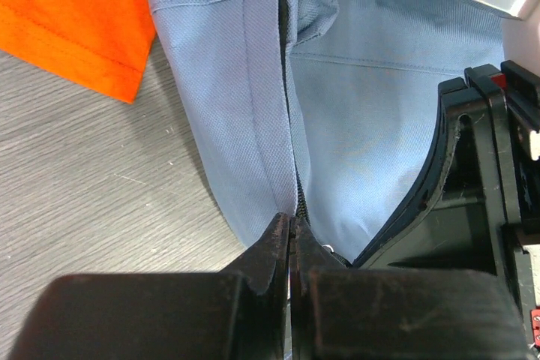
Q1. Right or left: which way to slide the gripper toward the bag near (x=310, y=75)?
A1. Right!

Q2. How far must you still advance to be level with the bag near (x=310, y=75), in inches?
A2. Looks like 4.1 in.

